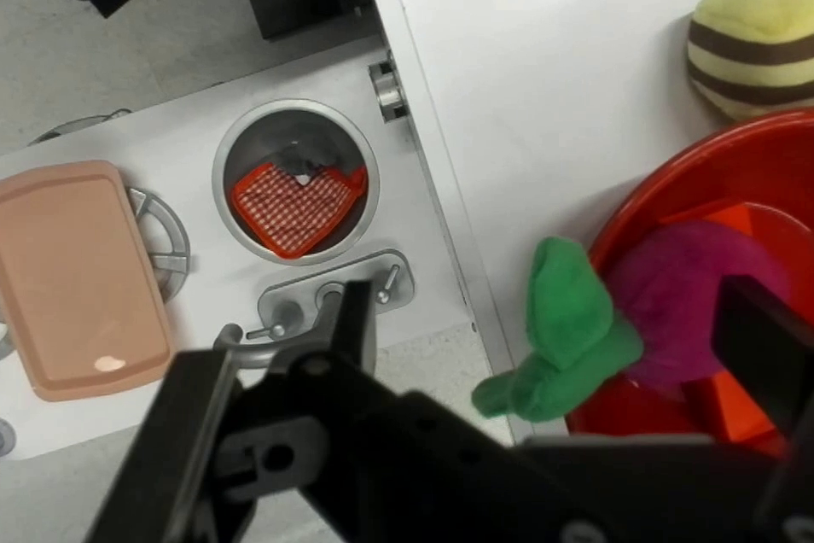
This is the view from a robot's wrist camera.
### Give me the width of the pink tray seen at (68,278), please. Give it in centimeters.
15.1 centimeters

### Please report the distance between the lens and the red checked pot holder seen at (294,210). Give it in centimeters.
62.5 centimeters

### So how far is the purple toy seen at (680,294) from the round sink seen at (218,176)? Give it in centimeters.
51.2 centimeters

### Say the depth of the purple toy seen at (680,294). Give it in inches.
7.5 inches

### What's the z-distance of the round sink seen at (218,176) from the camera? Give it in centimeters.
60.9 centimeters

